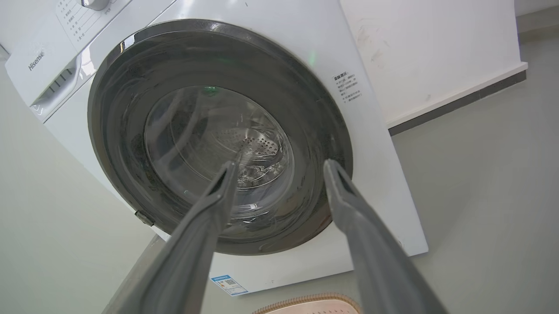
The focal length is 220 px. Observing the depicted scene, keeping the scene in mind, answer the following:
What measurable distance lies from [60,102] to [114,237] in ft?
3.487

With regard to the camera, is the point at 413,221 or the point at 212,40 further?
the point at 413,221

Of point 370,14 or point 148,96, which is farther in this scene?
point 370,14

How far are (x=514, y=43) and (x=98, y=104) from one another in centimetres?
133.5

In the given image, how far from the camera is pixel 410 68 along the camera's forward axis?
878mm

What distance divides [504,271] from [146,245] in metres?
1.580

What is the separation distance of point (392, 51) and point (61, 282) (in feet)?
5.951

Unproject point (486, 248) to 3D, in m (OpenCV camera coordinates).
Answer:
(0.483, 0.218, 0.477)

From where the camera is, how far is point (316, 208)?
1.421ft

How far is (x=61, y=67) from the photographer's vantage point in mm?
393

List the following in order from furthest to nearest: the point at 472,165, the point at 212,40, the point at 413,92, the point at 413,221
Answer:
the point at 413,92 > the point at 472,165 > the point at 413,221 > the point at 212,40

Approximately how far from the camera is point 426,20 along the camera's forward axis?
30.80 inches

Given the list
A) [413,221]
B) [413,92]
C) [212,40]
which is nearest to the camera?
[212,40]

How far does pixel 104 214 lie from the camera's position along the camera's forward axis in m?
1.174

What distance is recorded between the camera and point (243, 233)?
520mm

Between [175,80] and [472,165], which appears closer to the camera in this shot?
[175,80]

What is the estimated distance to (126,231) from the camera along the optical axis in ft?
4.072

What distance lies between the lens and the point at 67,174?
1.085 meters

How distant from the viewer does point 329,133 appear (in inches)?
13.44

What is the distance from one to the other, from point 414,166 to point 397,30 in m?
0.525

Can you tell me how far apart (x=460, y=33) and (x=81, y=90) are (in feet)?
3.887

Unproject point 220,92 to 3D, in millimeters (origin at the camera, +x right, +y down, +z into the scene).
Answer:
(-105, -113, 396)

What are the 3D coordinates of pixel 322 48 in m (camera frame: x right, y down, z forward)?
(0.066, -0.157, 0.318)
